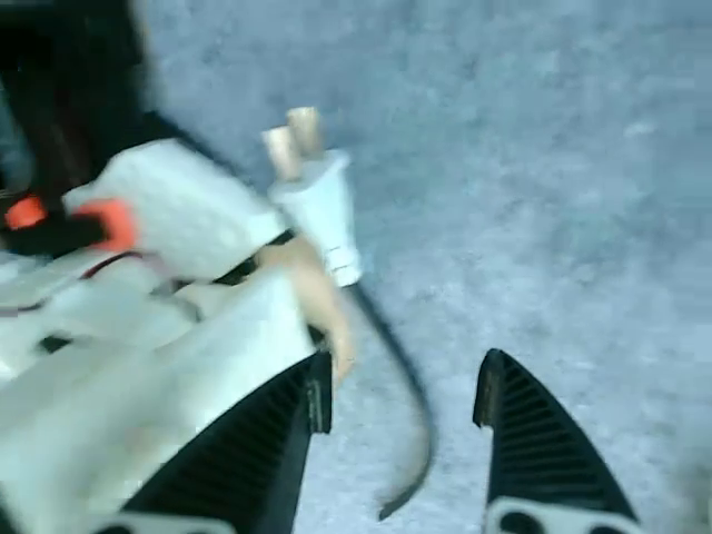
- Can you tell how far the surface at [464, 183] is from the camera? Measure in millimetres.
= 132
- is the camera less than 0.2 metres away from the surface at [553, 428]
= yes
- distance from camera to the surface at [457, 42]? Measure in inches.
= 4.7
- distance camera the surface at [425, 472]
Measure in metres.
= 0.187
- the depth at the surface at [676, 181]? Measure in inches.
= 4.3
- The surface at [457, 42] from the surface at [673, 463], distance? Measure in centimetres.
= 12.8
